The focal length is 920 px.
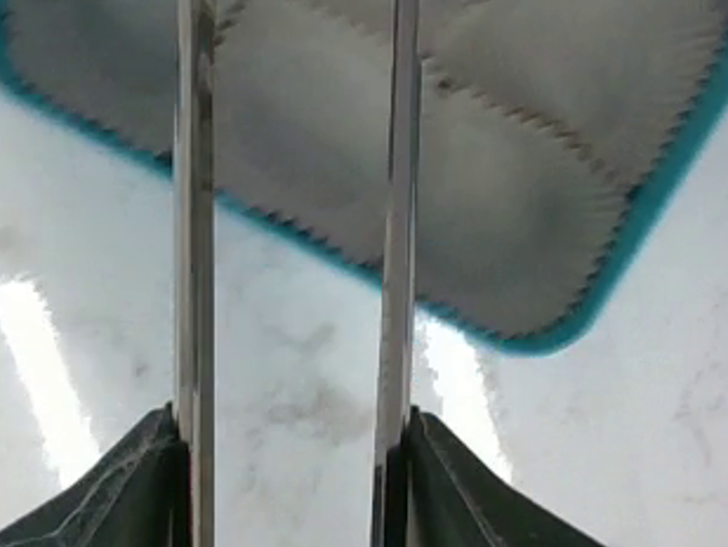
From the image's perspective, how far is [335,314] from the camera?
305 mm

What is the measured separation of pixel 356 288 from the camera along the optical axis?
11.94 inches

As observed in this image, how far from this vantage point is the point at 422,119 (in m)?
0.269

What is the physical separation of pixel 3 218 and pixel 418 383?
0.147 meters

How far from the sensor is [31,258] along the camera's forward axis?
29.7 cm

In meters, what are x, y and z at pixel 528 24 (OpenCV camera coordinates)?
(0.045, -0.069, 0.261)

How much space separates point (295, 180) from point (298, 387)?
0.071 m

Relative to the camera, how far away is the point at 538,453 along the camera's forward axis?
31.8cm

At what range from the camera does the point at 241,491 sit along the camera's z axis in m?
0.316

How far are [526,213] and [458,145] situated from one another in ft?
0.101

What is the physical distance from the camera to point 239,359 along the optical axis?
307 mm

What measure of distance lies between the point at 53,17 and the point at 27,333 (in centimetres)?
10.3

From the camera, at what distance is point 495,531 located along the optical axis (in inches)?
3.69

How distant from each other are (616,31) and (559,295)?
7.5cm

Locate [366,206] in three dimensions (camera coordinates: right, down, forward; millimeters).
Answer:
(0, -21, 288)

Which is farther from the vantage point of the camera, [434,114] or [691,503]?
[691,503]

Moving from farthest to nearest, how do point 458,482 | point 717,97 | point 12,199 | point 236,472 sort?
point 236,472 → point 12,199 → point 717,97 → point 458,482

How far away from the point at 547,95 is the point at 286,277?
10.0 cm

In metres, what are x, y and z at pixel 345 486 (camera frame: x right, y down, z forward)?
(-0.007, 0.074, 0.317)

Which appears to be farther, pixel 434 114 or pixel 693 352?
pixel 693 352

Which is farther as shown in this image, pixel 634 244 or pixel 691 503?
pixel 691 503

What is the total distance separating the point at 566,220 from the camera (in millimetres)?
275

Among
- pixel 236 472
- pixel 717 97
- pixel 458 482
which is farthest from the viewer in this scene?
pixel 236 472
